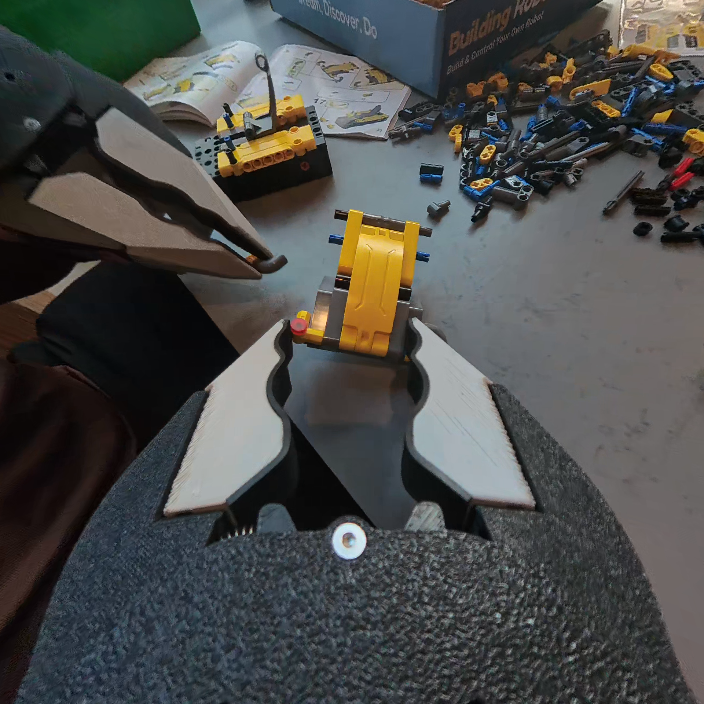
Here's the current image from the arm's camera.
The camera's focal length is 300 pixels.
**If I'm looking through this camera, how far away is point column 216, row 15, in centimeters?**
42.9 centimeters

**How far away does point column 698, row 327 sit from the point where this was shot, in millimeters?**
149 millimeters

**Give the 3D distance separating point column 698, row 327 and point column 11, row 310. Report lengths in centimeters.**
108.9 centimeters

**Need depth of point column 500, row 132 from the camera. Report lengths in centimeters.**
22.4 centimeters

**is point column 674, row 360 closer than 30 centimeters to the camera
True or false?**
true

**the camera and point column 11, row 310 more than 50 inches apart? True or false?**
false

